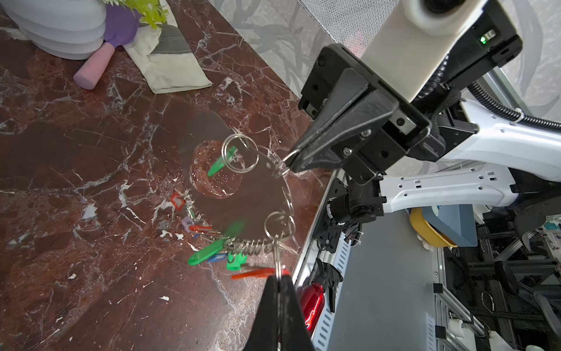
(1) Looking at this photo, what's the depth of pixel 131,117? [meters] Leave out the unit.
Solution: 0.355
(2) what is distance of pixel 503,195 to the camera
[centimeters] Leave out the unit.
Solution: 31.9
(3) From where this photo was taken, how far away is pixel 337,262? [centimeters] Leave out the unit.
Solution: 48.2
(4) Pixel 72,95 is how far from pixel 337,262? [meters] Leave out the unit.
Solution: 0.600
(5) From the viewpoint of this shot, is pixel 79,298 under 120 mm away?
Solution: no
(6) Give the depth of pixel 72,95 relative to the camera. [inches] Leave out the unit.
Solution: 12.6
